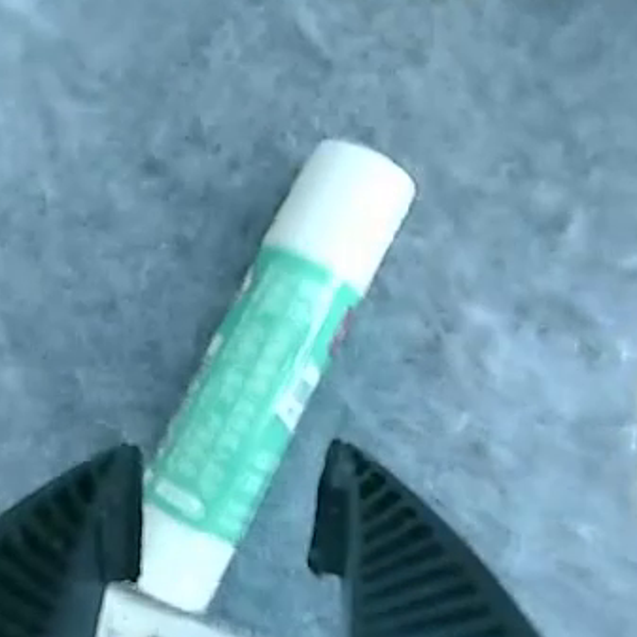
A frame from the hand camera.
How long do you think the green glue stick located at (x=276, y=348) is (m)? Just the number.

0.082

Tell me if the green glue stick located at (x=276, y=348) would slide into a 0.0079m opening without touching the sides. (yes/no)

No.

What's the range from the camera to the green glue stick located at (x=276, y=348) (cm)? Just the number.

13.7

